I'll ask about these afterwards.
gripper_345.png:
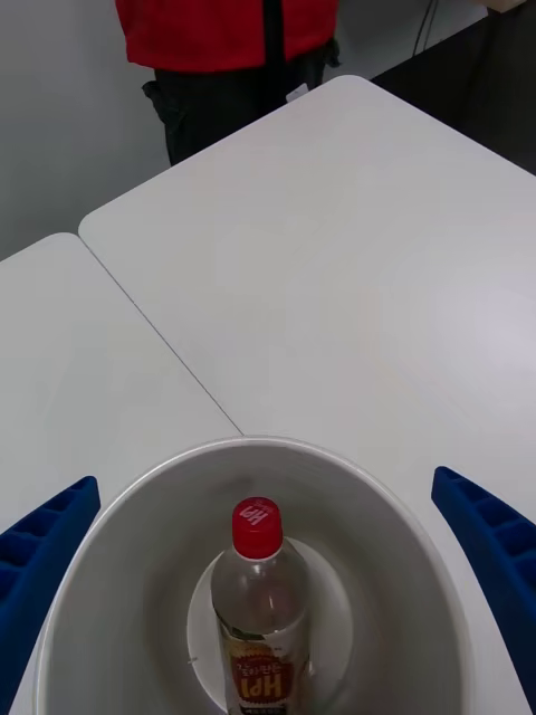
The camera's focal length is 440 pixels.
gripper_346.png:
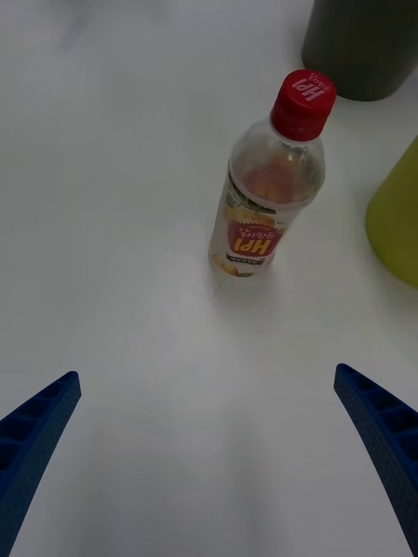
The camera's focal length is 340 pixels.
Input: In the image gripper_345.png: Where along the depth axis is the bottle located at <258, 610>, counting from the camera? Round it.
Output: Approximately 10 inches.
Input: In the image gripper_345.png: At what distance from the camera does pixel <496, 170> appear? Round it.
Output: I'd say 27 inches.
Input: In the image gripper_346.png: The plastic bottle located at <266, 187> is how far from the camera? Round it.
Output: The depth is 9 inches.
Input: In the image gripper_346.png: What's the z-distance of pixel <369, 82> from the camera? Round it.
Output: I'd say 18 inches.
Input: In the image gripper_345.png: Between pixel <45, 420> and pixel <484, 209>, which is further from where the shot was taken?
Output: Pixel <484, 209>, by depth.
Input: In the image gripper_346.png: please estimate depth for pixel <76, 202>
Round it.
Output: Approximately 14 inches.
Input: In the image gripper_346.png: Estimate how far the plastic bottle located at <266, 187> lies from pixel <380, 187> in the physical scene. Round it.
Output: Approximately 9 inches.
